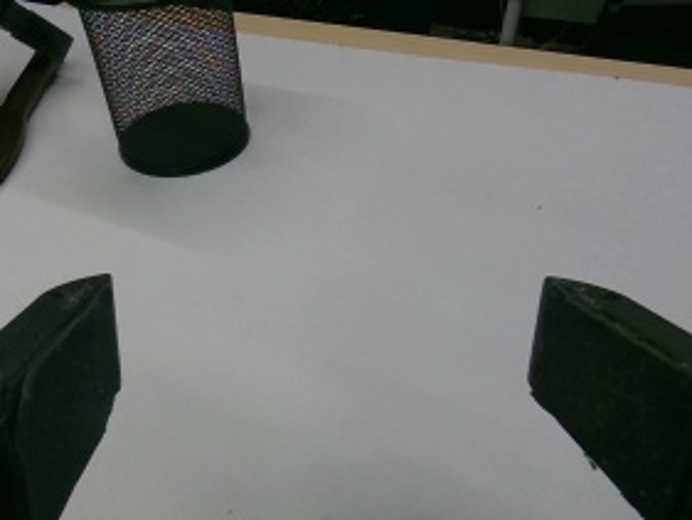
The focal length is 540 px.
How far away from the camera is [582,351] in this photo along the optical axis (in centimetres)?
8.9

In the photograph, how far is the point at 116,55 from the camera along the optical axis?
0.851 feet

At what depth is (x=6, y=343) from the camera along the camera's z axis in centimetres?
6.7

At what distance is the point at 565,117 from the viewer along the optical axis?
0.355m

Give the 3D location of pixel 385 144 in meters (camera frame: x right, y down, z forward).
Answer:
(0.023, -0.070, 0.333)

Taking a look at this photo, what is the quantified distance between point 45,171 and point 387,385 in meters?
0.248

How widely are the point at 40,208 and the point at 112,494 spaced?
0.602 feet

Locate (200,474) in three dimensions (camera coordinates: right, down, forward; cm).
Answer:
(-5.0, 7.3, 17.7)

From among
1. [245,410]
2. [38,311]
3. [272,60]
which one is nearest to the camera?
[38,311]

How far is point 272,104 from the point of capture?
0.372m

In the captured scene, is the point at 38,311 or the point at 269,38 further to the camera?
the point at 269,38

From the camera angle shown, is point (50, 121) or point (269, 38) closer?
point (50, 121)

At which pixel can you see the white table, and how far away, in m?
[395,223], 0.277 m

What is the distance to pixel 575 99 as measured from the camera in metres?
0.371

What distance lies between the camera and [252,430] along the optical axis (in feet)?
0.623

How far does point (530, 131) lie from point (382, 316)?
179 millimetres

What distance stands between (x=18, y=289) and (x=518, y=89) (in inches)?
13.13

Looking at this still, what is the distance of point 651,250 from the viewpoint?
0.869ft
